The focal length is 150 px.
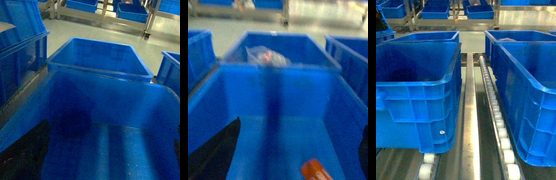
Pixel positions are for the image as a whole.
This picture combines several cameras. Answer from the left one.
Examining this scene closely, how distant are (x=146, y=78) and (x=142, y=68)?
0.110 meters

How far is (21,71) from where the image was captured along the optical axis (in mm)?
598

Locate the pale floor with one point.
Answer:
(92, 32)

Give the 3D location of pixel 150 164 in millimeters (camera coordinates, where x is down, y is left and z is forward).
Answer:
(187, -152, 365)

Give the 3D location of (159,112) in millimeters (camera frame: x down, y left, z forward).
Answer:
(63, -190, 400)

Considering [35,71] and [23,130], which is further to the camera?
[35,71]

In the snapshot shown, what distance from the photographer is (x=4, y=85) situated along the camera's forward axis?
49.3 cm

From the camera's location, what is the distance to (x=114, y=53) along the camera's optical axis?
0.809 m

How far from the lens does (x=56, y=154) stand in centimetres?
36.6

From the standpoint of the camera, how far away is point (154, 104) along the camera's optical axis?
41.8 centimetres

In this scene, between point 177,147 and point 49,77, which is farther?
point 49,77

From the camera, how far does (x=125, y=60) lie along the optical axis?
0.800 meters

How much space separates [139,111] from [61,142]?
234 mm

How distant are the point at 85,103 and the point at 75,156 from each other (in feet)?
0.484

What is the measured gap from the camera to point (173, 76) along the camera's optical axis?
0.649 metres

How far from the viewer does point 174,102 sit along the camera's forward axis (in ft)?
1.145

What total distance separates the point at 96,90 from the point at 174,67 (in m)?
0.436

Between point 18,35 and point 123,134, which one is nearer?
point 123,134
